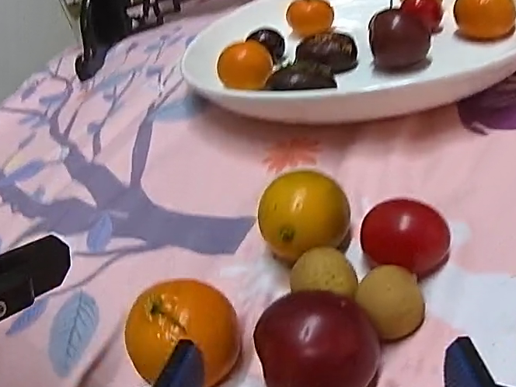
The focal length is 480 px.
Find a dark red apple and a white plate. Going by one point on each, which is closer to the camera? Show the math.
Dark red apple: at (318, 344), depth ~ 13.2 cm
White plate: at (378, 92), depth ~ 21.6 cm
Comparison: 13.2 < 21.6
Answer: dark red apple
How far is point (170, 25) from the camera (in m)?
0.483
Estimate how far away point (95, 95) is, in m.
0.398
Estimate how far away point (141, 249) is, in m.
0.222
